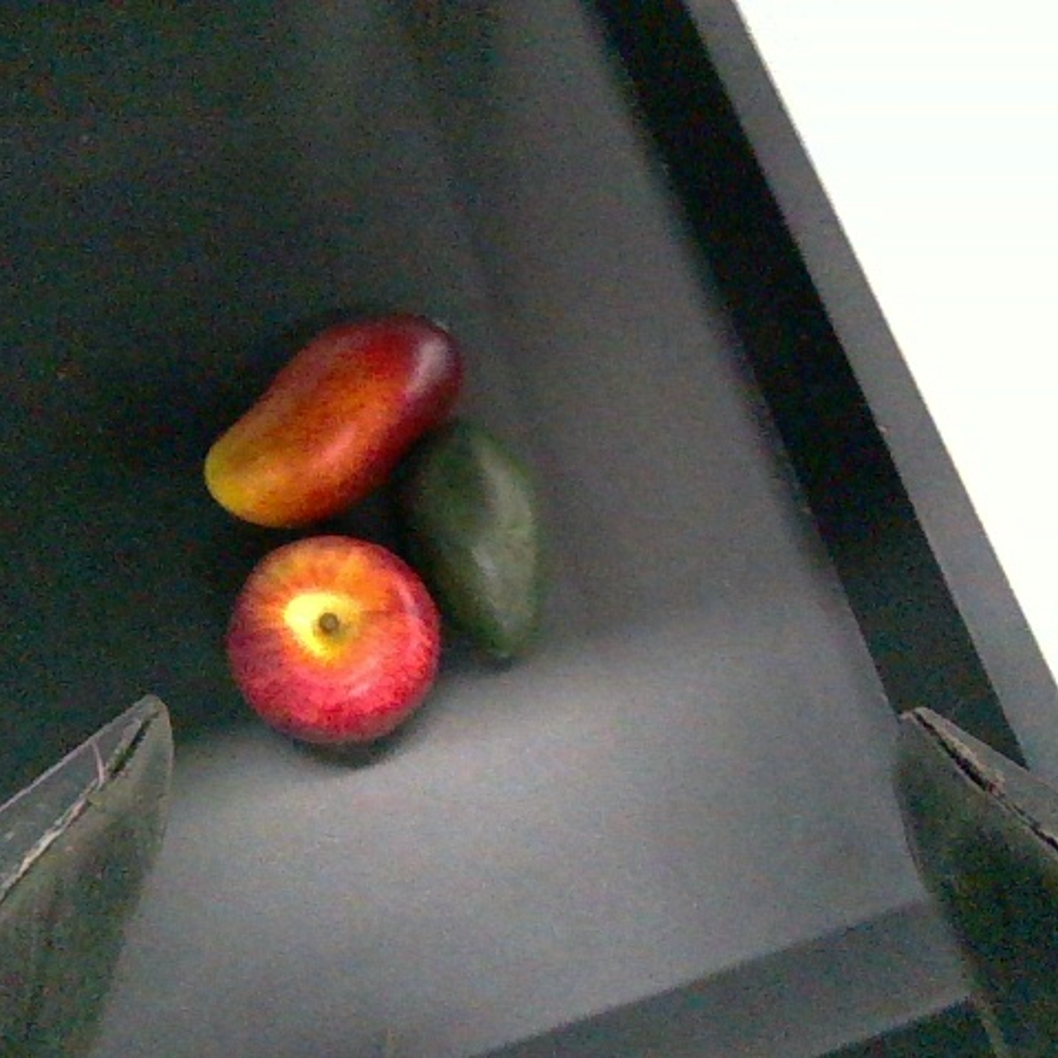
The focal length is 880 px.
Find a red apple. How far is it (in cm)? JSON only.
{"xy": [333, 629], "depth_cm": 28.7}
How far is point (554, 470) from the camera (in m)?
0.377
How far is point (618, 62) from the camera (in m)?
0.460
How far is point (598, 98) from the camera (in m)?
0.452
